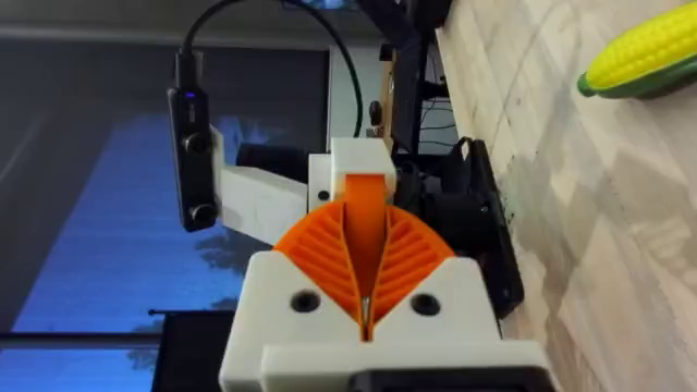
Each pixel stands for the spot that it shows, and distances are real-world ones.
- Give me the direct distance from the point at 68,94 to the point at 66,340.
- 1.60 m.
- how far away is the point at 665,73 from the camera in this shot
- 0.20 m.
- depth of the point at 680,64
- 0.19 m.
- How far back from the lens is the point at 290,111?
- 2.73 m.
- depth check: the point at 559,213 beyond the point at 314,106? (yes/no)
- No.
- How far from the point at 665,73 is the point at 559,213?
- 0.15 m.
